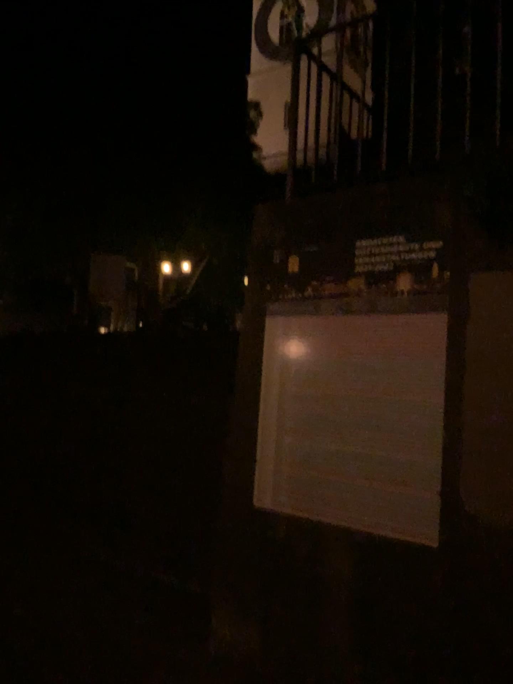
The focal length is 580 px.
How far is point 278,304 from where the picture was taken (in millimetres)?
2826

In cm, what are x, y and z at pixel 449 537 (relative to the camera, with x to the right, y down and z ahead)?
(75, 79, 223)

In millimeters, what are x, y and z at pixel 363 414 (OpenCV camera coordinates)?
(469, 346, 2500)

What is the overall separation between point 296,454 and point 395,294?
2.86 feet

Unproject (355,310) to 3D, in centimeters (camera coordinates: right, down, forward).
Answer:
(45, -11, 257)

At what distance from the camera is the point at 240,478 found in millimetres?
2889

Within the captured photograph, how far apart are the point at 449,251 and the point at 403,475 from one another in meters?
0.94

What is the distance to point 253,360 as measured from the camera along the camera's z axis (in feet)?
9.50

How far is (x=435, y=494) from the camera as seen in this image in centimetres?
228

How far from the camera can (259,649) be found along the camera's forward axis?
2.72 m

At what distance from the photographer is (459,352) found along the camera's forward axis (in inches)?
89.4

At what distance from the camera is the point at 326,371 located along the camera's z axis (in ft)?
8.64

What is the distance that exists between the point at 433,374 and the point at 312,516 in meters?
0.85

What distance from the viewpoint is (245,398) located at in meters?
2.91

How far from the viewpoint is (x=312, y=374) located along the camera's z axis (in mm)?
2674
